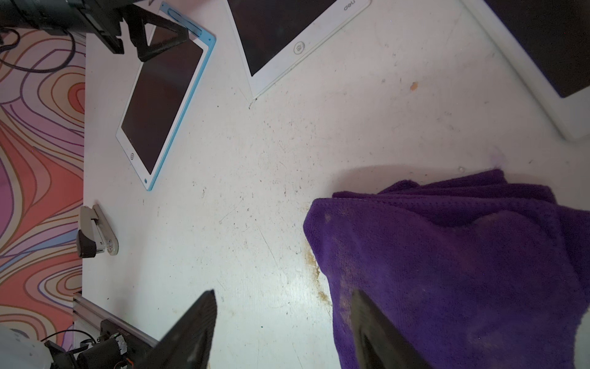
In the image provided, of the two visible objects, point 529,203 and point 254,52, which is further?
point 254,52

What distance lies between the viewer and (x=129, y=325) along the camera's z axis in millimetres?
417

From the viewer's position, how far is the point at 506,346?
0.118 meters

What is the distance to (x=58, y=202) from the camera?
566mm

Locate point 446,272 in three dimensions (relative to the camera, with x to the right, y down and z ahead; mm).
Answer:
(97, 50, 125)

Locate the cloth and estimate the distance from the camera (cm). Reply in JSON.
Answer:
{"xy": [462, 255], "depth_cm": 12.5}

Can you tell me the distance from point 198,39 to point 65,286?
27.66 inches

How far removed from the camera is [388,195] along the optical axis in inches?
6.70

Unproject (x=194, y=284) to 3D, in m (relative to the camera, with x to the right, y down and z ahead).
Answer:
(-0.144, 0.147, 0.324)

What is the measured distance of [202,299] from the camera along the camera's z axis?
0.299 feet

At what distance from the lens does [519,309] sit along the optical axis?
113 millimetres

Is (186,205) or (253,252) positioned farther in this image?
(186,205)

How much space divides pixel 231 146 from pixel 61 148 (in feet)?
2.027

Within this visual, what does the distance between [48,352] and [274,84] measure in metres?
0.546

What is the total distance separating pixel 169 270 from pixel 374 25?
0.437 meters

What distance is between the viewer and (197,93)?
344mm

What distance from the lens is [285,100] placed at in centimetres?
25.7

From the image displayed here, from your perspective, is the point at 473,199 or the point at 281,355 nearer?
the point at 473,199
